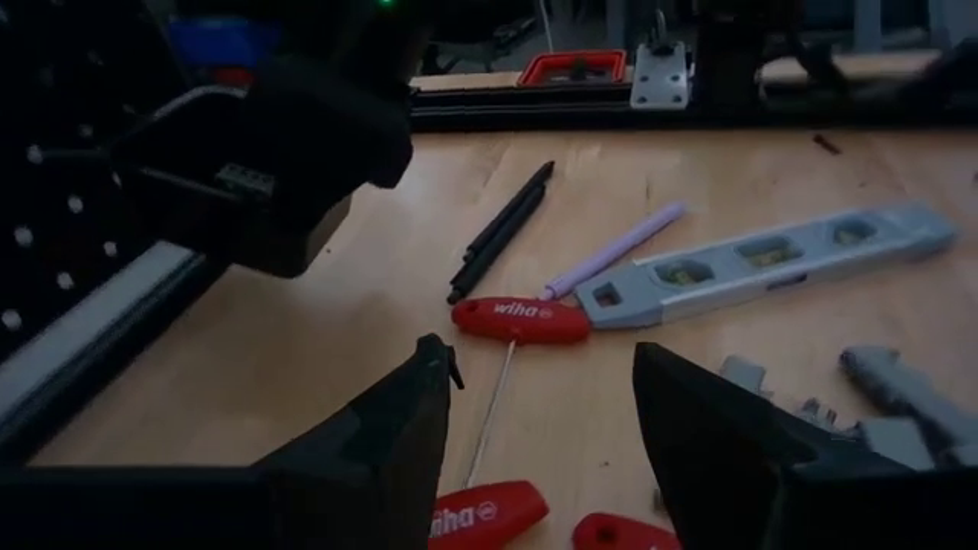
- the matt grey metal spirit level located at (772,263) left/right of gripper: right
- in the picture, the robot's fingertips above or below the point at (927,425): above
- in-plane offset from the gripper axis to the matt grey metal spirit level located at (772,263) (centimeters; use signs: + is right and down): (15, 3)
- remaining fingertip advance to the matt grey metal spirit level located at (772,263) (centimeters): 18
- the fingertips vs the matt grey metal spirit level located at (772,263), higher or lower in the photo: lower
